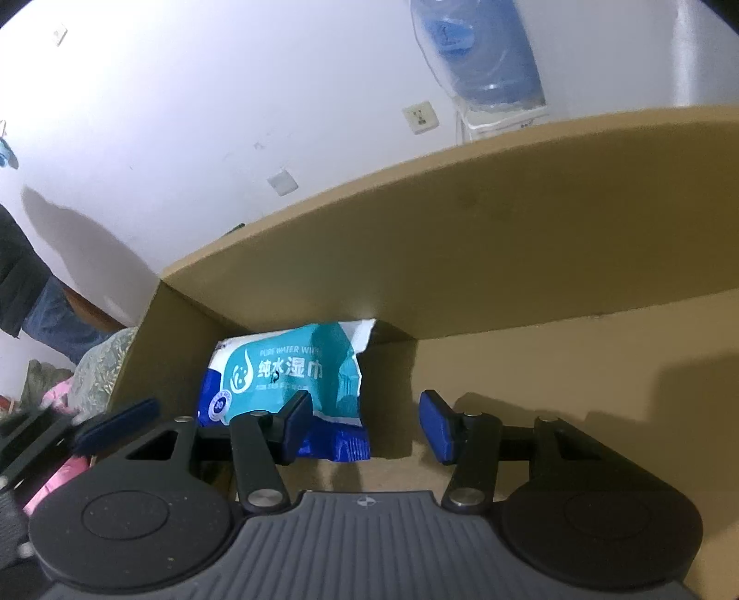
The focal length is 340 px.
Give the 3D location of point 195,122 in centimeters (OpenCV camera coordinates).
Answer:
(-52.7, -59.3, 85.3)

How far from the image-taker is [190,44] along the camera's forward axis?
2.112 ft

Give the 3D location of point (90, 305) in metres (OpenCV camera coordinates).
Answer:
(-1.685, -0.061, 1.620)

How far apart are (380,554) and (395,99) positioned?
0.98 metres

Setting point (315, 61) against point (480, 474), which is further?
point (315, 61)

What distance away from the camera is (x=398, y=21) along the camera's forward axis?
0.61m

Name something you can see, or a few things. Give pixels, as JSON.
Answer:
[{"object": "cardboard box", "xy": [508, 259]}, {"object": "blue water jug", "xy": [481, 51]}]

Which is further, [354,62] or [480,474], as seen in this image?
[354,62]

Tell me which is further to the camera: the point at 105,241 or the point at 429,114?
the point at 105,241

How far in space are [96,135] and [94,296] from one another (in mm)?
1112

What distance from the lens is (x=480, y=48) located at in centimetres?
54.8

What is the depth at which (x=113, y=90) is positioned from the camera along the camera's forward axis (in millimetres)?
710

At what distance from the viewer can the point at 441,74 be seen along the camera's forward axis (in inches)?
27.11

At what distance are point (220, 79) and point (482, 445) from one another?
1060 mm

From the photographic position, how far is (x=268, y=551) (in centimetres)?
4.5

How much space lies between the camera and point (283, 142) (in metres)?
0.93

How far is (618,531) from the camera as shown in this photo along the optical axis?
1.63 inches

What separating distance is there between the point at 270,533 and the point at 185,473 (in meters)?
0.03
